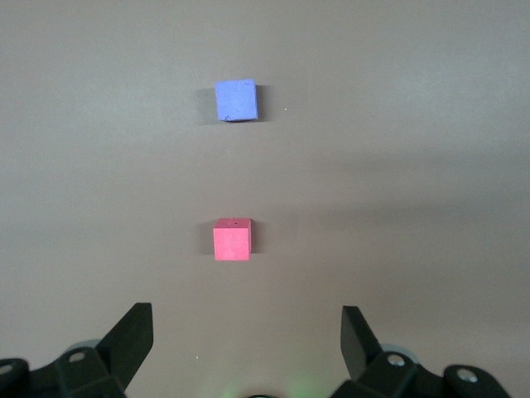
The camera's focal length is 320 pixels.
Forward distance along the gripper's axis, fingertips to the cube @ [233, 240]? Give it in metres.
~0.39 meters
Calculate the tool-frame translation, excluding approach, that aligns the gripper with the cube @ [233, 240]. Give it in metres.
Left 0.05 meters and down 0.04 meters
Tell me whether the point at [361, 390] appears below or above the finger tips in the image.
Below
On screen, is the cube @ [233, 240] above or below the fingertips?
Above
